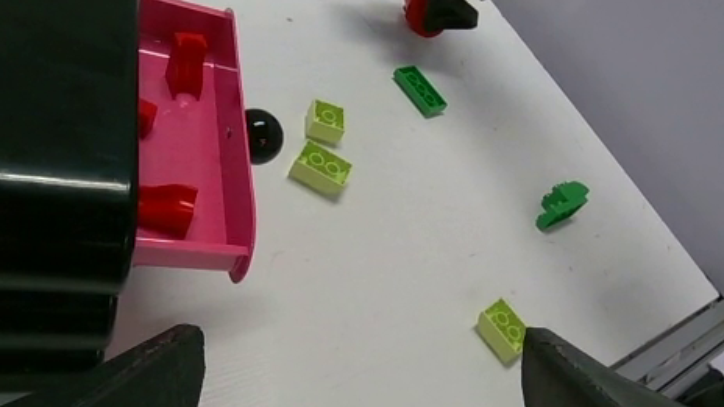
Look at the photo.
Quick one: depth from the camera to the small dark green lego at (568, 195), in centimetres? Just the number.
67.6
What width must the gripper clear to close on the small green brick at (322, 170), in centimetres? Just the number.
4.7
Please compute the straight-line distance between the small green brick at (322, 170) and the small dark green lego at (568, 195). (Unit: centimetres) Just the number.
29.3
